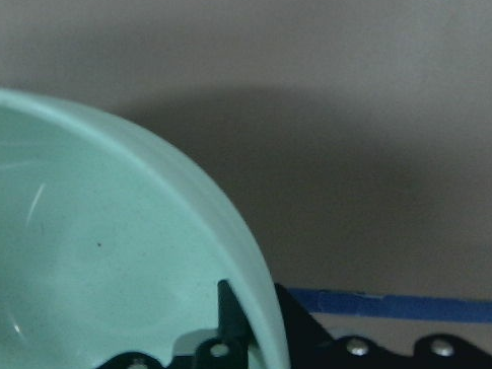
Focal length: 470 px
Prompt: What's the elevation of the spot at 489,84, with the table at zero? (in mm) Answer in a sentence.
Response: It's 0 millimetres up.

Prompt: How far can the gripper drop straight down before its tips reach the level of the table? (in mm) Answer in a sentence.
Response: The tips are 24 millimetres up.

